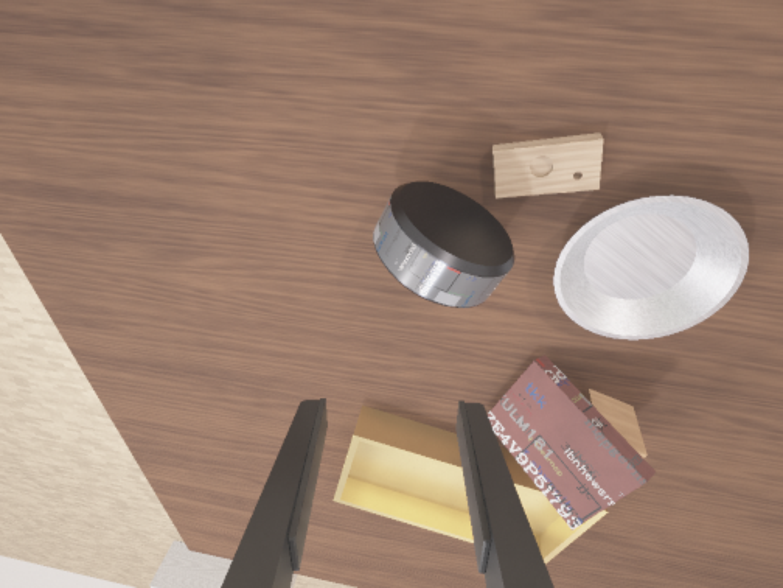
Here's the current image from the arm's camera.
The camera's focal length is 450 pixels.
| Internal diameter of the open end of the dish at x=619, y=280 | 0.11 m |
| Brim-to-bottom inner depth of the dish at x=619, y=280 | 0.02 m |
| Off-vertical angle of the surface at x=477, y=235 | 0 degrees |
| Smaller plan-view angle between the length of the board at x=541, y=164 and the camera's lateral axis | 11 degrees |
